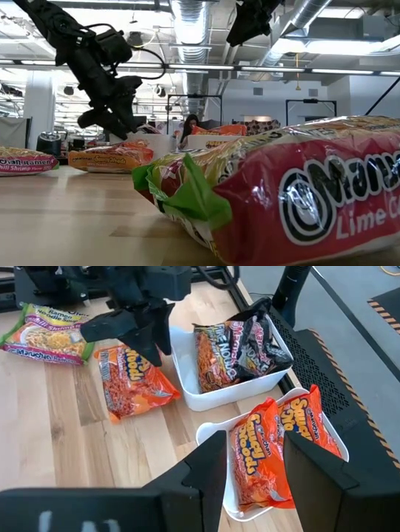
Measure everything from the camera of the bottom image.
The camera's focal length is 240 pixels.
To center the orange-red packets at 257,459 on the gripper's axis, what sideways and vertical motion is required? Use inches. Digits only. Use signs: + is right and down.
(+0.8, +5.3)
